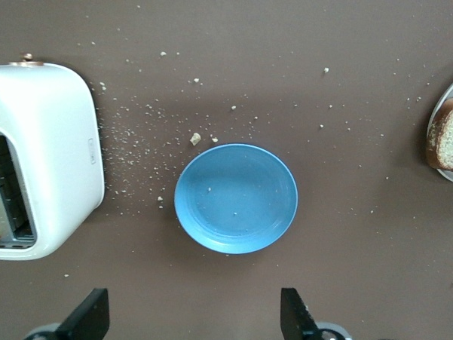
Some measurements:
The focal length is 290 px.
Input: Should an alarm that triggers when the toaster is left of the gripper in the camera view stay silent?
Output: no
Input: If the gripper moved sideways into the toaster, which side of the gripper, right or left, would lead into the contact, as the camera sees it?
Output: left
